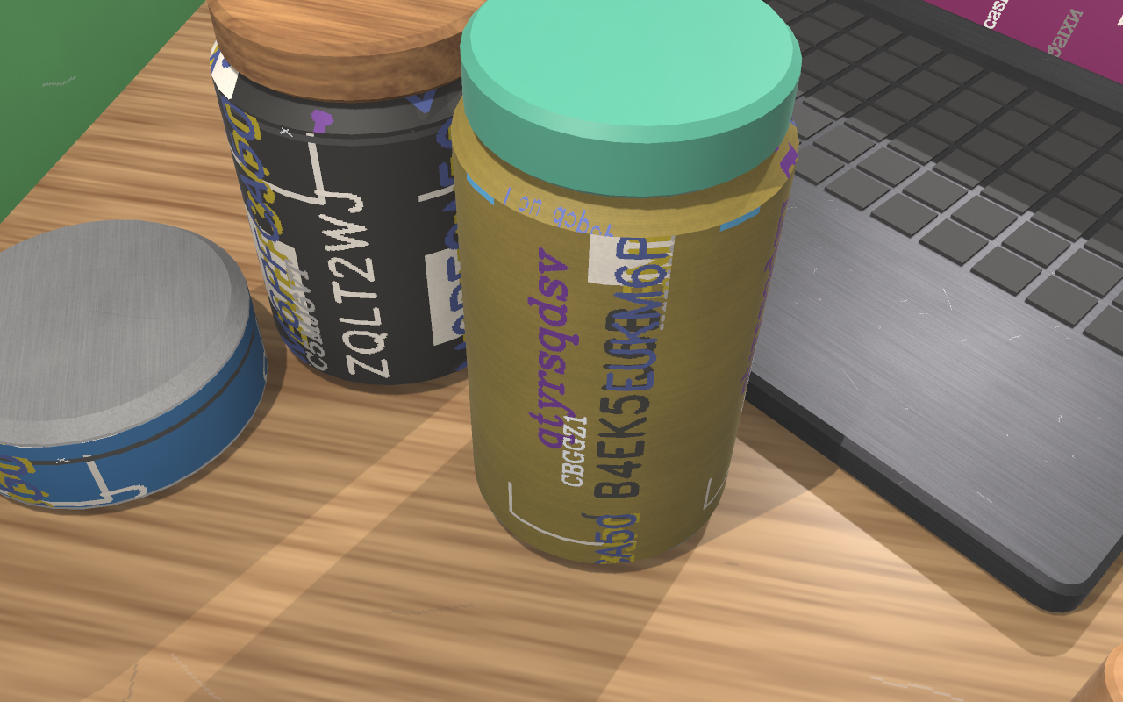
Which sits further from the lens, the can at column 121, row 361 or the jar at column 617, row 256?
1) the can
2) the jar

1

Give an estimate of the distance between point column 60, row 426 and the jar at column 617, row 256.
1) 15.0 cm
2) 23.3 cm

1

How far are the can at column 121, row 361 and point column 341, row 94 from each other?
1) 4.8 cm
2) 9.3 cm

2

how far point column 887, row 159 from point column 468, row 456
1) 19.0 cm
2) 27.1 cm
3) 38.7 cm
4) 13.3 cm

1

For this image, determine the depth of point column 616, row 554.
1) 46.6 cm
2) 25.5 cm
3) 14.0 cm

2

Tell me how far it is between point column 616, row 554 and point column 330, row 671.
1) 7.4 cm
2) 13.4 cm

1

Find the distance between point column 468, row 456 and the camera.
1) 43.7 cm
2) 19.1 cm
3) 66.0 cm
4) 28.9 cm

4

